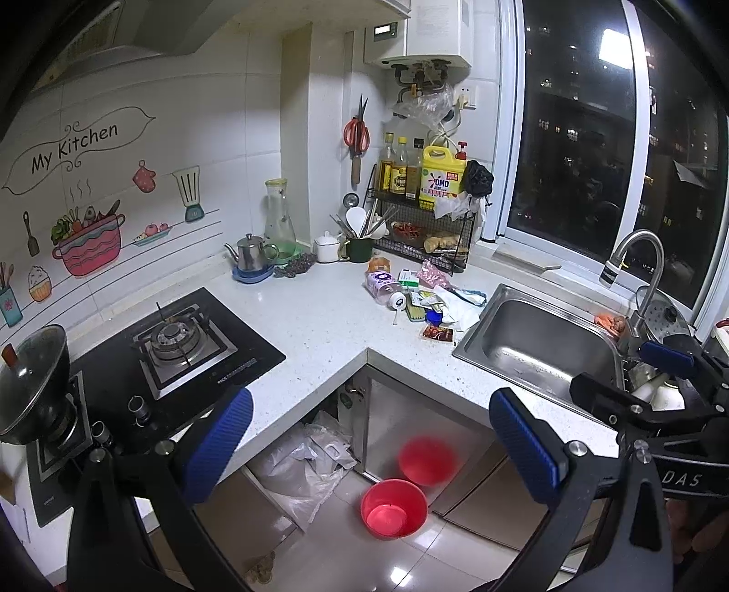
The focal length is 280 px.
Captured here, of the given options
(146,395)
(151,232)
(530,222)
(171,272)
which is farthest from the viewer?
(530,222)

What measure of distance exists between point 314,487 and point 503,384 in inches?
29.62

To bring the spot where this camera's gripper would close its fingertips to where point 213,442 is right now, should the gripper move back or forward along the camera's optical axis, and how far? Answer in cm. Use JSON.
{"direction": "back", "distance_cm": 5.7}

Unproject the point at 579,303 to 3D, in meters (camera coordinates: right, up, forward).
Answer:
(0.667, 0.013, 0.694)

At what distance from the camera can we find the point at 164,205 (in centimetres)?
55.4

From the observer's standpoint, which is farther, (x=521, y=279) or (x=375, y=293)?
(x=521, y=279)

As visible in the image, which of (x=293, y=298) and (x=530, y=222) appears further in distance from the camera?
(x=530, y=222)

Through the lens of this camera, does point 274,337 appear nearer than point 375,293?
Yes

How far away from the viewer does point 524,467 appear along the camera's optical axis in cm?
7.2

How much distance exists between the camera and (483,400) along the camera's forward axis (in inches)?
17.37

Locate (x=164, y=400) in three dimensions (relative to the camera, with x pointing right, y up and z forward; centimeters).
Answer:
(-36.4, -16.6, 38.0)

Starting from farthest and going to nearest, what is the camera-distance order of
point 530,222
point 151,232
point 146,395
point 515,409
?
point 530,222
point 151,232
point 146,395
point 515,409

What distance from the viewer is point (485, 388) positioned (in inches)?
18.24

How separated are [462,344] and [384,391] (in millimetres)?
199

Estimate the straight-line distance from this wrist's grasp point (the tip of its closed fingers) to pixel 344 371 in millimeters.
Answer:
397

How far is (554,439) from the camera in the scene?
0.220ft

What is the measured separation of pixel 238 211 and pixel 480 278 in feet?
2.57

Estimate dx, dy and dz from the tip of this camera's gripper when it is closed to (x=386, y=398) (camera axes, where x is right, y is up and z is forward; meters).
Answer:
(0.041, -0.173, 0.477)

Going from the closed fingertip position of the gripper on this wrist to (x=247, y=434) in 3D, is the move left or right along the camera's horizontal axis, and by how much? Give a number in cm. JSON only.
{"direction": "left", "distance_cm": 18.6}

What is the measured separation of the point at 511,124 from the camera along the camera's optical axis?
647 millimetres

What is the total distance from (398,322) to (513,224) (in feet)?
1.88

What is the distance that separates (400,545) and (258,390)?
32.92 inches

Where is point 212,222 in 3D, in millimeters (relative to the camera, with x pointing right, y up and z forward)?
(-457, 251, 698)

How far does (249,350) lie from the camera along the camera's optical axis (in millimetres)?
512

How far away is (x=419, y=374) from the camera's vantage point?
49.5cm

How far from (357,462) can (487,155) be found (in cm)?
114.5

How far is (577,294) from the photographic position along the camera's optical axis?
692 mm
